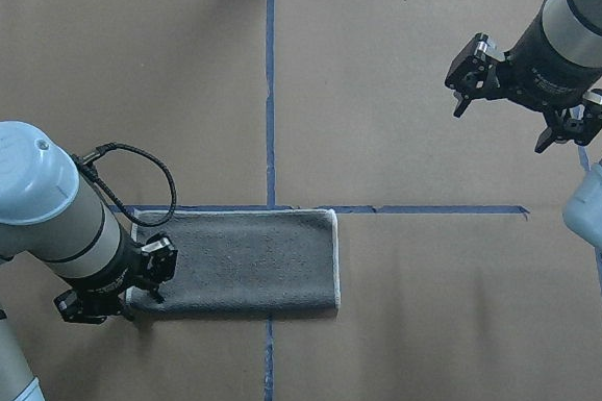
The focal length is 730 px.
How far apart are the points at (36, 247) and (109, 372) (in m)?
0.27
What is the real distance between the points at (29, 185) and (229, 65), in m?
0.52
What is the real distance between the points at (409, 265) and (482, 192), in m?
0.14
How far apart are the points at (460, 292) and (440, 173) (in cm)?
16.2
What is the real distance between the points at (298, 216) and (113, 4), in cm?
42.1
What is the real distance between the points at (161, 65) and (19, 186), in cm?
51.1
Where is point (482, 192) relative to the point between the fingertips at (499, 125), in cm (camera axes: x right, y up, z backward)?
2.2, -4.8, -14.5
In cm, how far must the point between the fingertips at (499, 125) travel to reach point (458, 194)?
15.6
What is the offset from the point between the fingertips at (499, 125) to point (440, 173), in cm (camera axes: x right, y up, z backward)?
-2.7, -2.2, -16.3
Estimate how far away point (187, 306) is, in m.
0.84
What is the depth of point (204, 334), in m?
0.84
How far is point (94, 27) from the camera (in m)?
0.99
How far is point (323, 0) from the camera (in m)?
1.02
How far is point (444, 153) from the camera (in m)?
0.93
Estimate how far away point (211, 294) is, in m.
0.84
